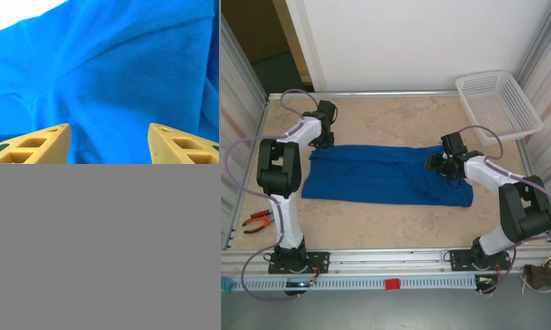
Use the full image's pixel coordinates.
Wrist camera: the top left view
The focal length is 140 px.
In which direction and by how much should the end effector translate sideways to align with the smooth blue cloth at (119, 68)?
right by 0.009 m
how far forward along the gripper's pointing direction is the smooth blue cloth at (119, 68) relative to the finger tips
0.046 m
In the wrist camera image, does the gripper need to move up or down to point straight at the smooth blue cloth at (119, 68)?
up
